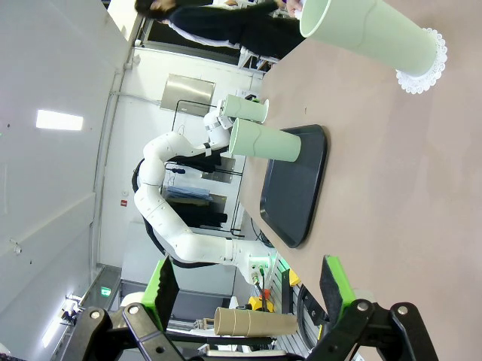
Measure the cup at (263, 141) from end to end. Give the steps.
Actual size ≈ 16.3 cm
Opposite edges: (231, 135), (300, 148)
Size in pixels = √((300 - 231)² + (148 - 135)²) = 70 px
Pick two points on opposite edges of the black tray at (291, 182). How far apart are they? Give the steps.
Actual size ≈ 26.4 cm
Opposite edges: (280, 236), (306, 125)
Size in pixels = √((306 - 280)² + (236 - 125)²) = 114 px
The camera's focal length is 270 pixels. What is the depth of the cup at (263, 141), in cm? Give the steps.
Distance = focal length · actual size / size in pixels = 270 · 16.3 / 70 = 62.9 cm
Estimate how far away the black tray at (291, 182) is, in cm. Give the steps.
Distance = focal length · actual size / size in pixels = 270 · 26.4 / 114 = 62.5 cm
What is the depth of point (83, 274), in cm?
367.5
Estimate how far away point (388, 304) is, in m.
0.280
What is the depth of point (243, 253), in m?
1.054
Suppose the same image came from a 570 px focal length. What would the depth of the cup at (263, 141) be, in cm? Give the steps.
Distance = focal length · actual size / size in pixels = 570 · 16.3 / 70 = 132.7 cm
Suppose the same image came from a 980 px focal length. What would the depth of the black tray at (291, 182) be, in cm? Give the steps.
Distance = focal length · actual size / size in pixels = 980 · 26.4 / 114 = 226.9 cm
